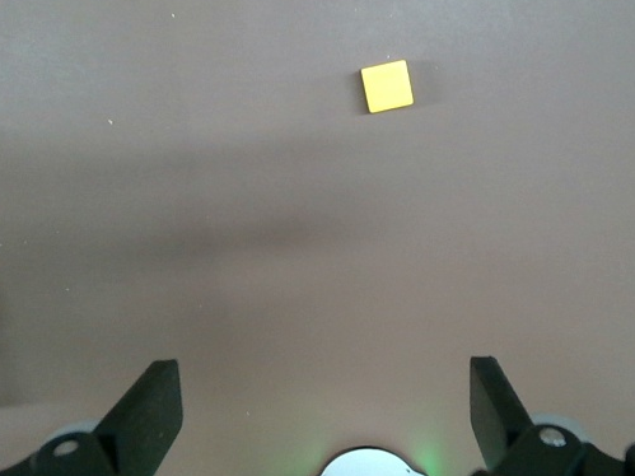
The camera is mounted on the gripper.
The block near column 387, row 85 is located 16.9 in from the end effector's fingertips.
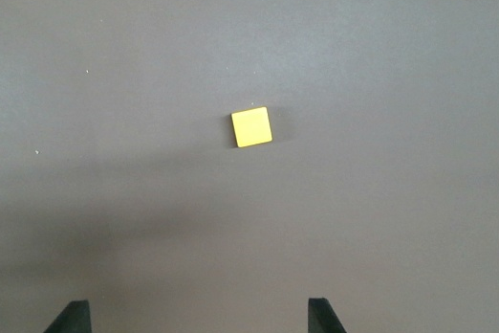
The block near column 251, row 126 is located 15.5 in from the end effector's fingertips.
